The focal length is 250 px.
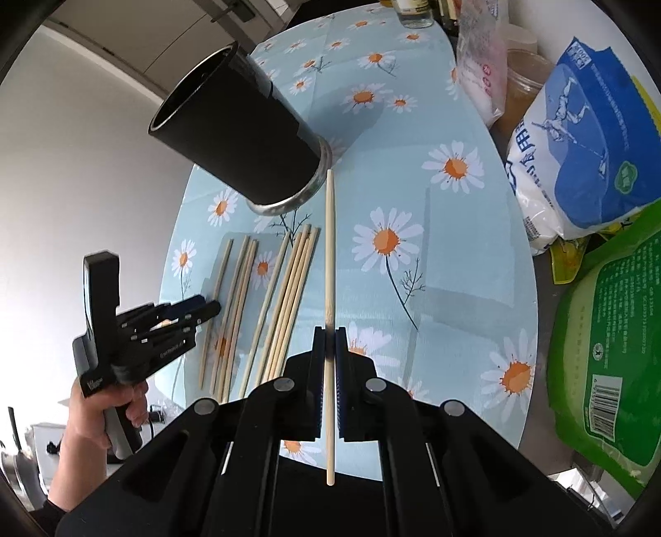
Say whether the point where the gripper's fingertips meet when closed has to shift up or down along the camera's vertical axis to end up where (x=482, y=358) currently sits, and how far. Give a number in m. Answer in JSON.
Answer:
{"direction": "down", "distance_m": 0.027}

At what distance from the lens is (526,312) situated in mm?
136

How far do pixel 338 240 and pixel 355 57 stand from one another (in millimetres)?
330

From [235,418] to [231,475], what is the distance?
26mm

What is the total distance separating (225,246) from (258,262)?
0.064 m

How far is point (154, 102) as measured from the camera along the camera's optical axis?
1064mm

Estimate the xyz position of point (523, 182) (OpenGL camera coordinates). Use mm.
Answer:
(142, 66, -134)

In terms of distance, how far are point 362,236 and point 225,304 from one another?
0.571 ft

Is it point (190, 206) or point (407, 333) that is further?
point (190, 206)

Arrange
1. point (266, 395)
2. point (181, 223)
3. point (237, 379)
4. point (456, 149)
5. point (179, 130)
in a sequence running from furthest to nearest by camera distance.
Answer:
point (181, 223) → point (237, 379) → point (456, 149) → point (179, 130) → point (266, 395)

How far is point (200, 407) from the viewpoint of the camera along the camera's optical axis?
6.3 centimetres

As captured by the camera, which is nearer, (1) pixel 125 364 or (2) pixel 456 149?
(1) pixel 125 364

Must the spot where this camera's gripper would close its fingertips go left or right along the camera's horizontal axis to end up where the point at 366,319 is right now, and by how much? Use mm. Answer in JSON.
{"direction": "right", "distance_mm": 31}

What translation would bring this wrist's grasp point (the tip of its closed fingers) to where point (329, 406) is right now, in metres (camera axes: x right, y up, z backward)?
(0.000, -0.044, -0.010)

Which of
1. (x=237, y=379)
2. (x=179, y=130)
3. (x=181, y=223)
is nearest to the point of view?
(x=179, y=130)

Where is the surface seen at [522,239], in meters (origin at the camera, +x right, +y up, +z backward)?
(0.141, 0.025, -0.143)

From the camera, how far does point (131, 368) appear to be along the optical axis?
14.7 centimetres

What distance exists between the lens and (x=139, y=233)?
1132 mm

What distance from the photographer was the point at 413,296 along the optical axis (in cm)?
19.4

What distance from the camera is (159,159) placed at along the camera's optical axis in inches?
47.53

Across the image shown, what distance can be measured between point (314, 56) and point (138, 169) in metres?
1.322

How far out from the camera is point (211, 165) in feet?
0.638

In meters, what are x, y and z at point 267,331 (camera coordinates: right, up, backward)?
(-0.060, -0.058, -0.244)

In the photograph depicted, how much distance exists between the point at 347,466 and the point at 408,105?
380 mm

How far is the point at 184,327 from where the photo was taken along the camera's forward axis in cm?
21.1

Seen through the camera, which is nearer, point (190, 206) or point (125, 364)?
point (125, 364)

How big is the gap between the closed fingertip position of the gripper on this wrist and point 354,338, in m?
0.082
